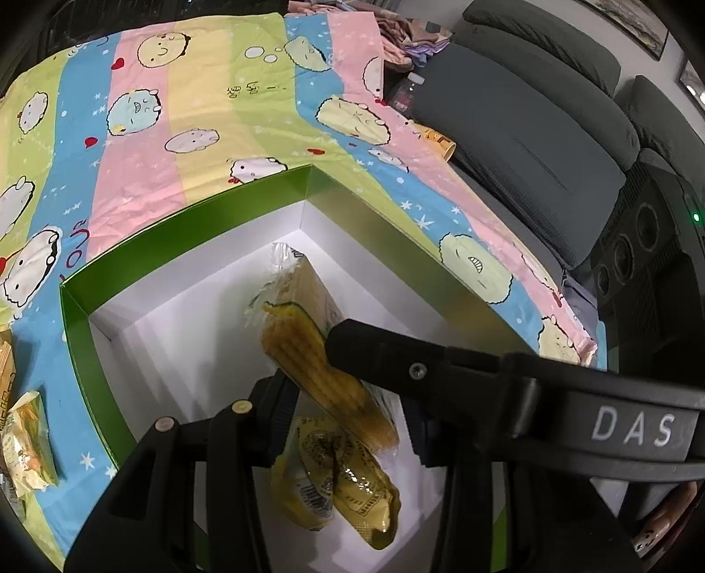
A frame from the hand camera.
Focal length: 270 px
Report the point-to-point distance between the spot at pixel 451,308 and the cartoon-print cloth seen at 146,146. A rough figure will do.
Answer:
44 centimeters
Report the point-to-point distance between the green box seen at 185,234 and the spot at pixel 137,396. A rough figure will do.
Answer:
11 centimeters
Report the point-to-point distance between the spot at pixel 500,259 and the spot at pixel 538,302. A rough figure will do.
Answer:
9 centimeters
Report the point-to-point distance between the spot at pixel 202,91 and the spot at pixel 328,77. A rough figure will do.
Answer:
25 centimeters
Of the green box seen at 185,234 and the cartoon-print cloth seen at 146,146, which one is farther from the camera?
Answer:
the cartoon-print cloth
Could you estimate how far the spot at pixel 202,91 is from the camera? A rough figure will do.
Answer:
33 centimeters
Report the depth value at the spot at pixel 328,77. A rough figure will do.
Answer:
43 centimeters
